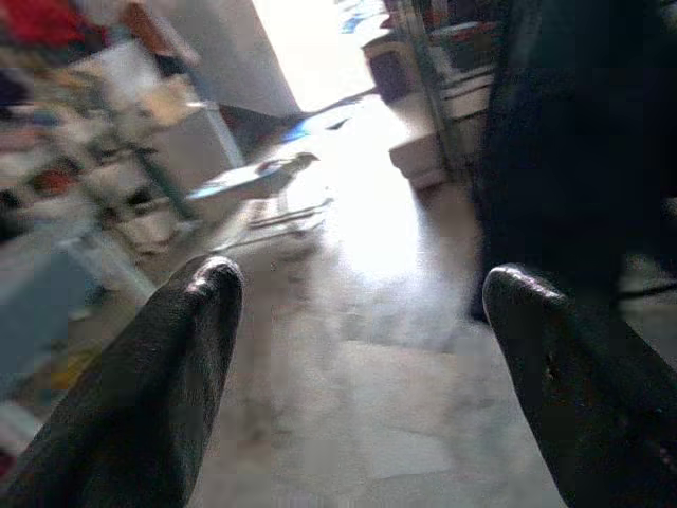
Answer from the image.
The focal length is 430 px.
Quick one: depth of the spot at pixel (610,333), in centimetres?
=> 6.5 centimetres
What's the range from the camera to the spot at pixel (626,425), in centimetres?
=> 5.7 centimetres
Tell me how far into the scene the spot at pixel (560,447) sits, measured from the camera. Answer in centimetres.
=> 7.3 centimetres
What's the distance from my viewpoint to the spot at pixel (461,354), in centimetres?
=> 97.9 centimetres
